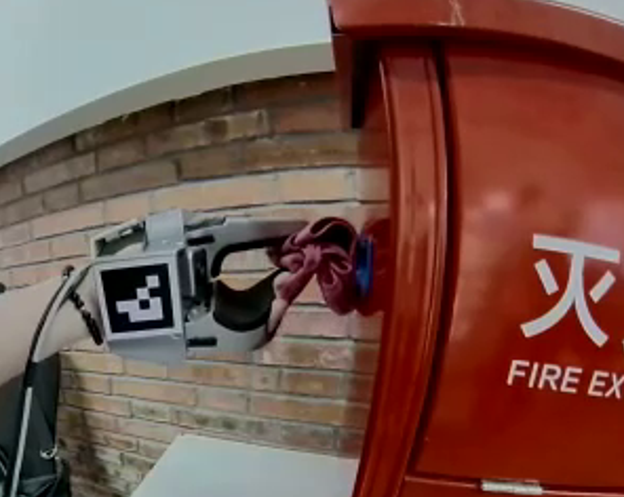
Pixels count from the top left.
- Can you tell how far the point at x=237, y=64 is from the camera? Use cm. Number only.
= 45.4
- How far off is the point at x=13, y=335 from whoever took this picture? Use cm. Number only.
= 14.8
- How far is the point at x=74, y=470 to the point at x=129, y=390? Use cm. Number only.
= 44.7
- please estimate depth for the point at x=74, y=470
Use cm. Number only.
= 62.0
- The point at x=300, y=272 or the point at x=190, y=308, farther from camera?
= point at x=300, y=272
- Let me check the distance from the point at x=13, y=335 to the point at x=72, y=479. Use cm. Number only.
= 96.4
- If I drew a straight line from the point at x=237, y=64 to the point at x=190, y=308, how long would it be? Use cm. Number only.
= 39.7
- What distance separates the point at x=72, y=479 from the camera? Use cm. Number only.
= 62.3
